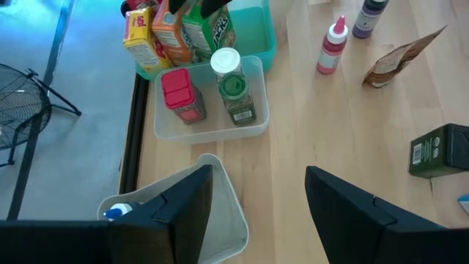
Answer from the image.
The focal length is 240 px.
From the camera's view, which of right or left makes the statement 'the purple bottle near x=360, y=29 lies to the ___ of the red-capped jar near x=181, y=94' untrue?
left
If I put my fingers on the left side of the red-capped jar, from the camera's view, are they between the red-capped jar and the purple bottle near x=360, y=29?
no
